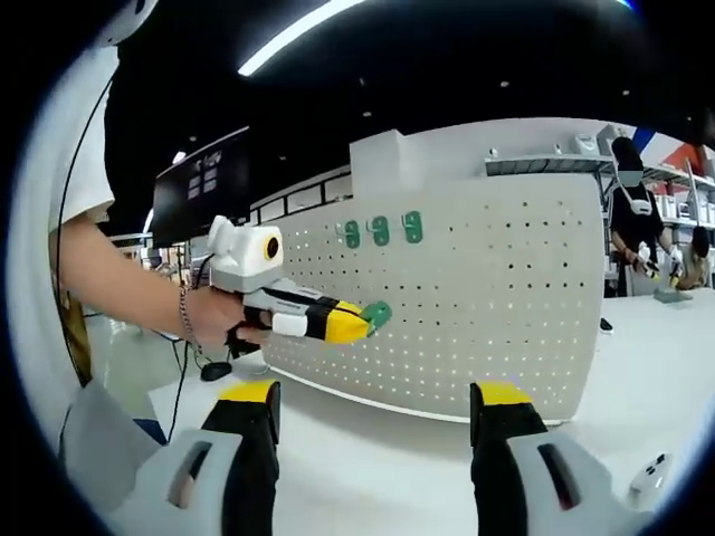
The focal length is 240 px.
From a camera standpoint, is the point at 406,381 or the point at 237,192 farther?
the point at 237,192

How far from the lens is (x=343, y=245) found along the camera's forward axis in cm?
38.5

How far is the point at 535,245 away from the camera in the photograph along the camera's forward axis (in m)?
0.242

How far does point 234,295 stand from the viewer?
209 millimetres

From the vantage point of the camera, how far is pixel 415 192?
1.026 feet

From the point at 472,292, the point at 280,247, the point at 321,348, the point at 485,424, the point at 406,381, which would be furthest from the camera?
the point at 321,348

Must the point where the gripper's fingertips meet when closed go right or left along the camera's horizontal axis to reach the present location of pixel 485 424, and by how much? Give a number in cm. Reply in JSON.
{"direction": "right", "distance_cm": 2.8}

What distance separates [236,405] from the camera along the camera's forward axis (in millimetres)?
72

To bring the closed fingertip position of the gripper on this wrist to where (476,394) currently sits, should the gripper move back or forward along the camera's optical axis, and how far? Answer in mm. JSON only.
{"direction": "back", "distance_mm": 40}

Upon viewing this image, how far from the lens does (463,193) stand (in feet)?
0.918

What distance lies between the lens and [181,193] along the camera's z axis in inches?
26.59

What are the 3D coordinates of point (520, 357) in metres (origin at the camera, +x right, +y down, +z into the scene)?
(0.207, 0.116, 0.265)

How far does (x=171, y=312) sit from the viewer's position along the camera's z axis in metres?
0.187

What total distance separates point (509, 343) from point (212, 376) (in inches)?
26.19

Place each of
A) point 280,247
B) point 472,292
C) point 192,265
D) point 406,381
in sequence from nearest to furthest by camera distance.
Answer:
1. point 280,247
2. point 472,292
3. point 406,381
4. point 192,265

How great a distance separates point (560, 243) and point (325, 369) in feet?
1.522

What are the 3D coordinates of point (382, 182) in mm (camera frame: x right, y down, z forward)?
(154, -1156, 2818)

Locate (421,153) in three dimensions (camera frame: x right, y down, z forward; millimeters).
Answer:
(651, -1535, 2675)

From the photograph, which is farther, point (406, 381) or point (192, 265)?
point (192, 265)

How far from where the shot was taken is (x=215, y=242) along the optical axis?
0.193m

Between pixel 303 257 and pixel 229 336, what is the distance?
0.235 meters

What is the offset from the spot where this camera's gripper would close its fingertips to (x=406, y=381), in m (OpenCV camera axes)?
(0.048, 0.123, 0.234)

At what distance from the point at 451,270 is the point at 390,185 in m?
2.705

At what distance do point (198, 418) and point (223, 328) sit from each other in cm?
32.7

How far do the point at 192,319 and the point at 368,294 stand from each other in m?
0.258

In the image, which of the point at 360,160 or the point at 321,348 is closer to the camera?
the point at 321,348

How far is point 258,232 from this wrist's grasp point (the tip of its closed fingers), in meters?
0.175
